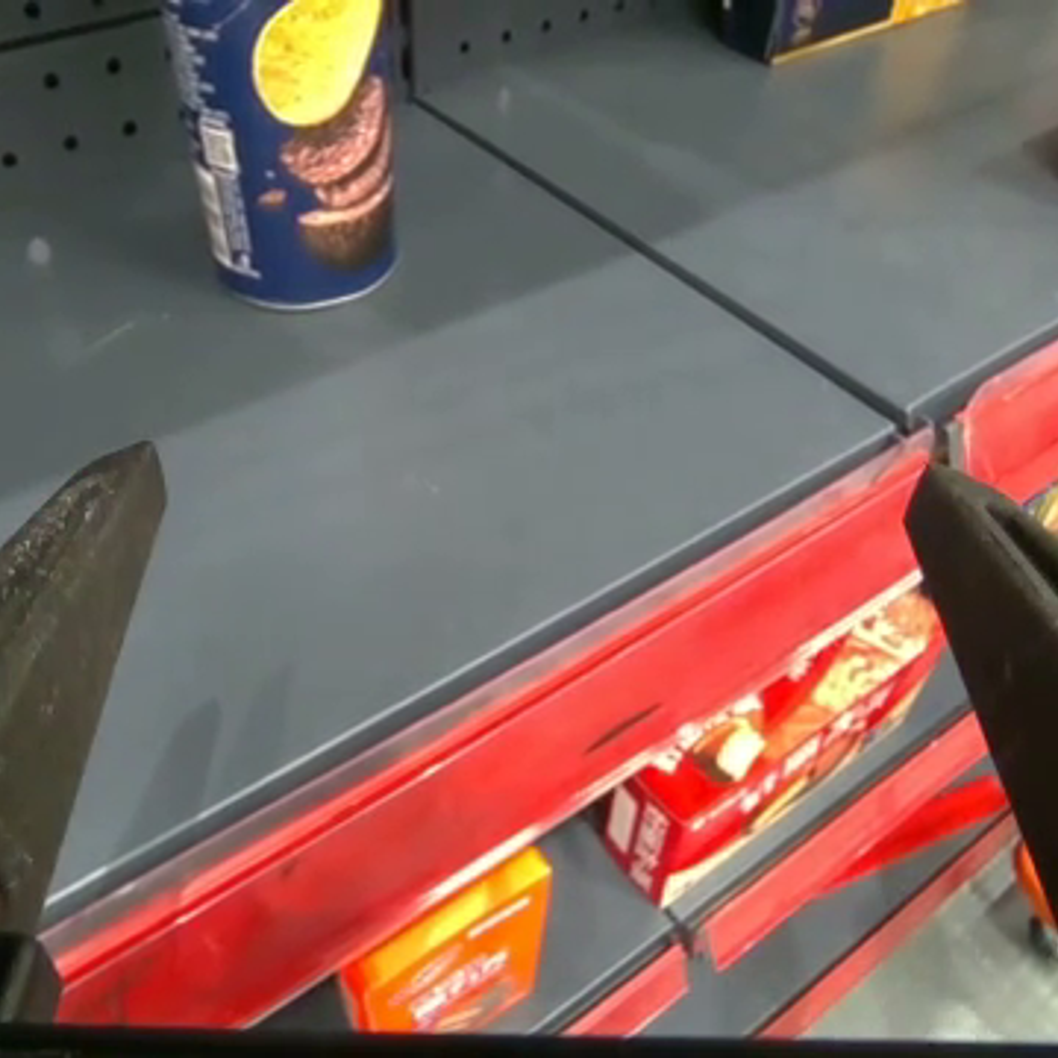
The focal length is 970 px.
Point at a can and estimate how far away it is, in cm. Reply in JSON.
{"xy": [277, 60], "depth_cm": 24.9}
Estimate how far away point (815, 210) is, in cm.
33.9
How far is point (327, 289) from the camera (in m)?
0.294
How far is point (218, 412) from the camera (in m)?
0.268
